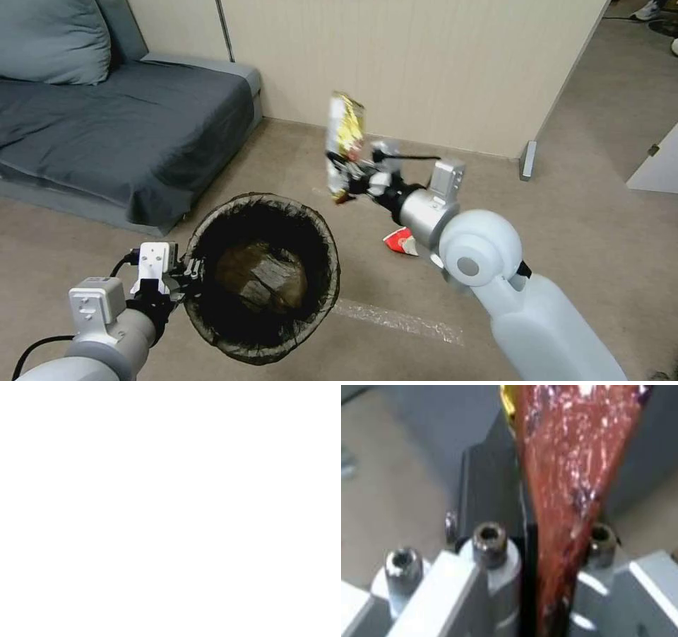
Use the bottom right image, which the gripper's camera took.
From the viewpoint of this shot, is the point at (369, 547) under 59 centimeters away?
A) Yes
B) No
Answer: B) No
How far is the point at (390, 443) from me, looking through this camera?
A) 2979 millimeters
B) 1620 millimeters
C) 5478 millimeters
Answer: B) 1620 millimeters
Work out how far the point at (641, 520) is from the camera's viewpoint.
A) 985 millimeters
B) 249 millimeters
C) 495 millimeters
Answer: A) 985 millimeters
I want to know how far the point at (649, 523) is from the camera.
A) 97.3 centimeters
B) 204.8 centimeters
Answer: A) 97.3 centimeters
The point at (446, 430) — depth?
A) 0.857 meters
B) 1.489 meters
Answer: A) 0.857 meters
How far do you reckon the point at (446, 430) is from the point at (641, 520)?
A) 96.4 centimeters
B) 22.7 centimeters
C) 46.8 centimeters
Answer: C) 46.8 centimeters
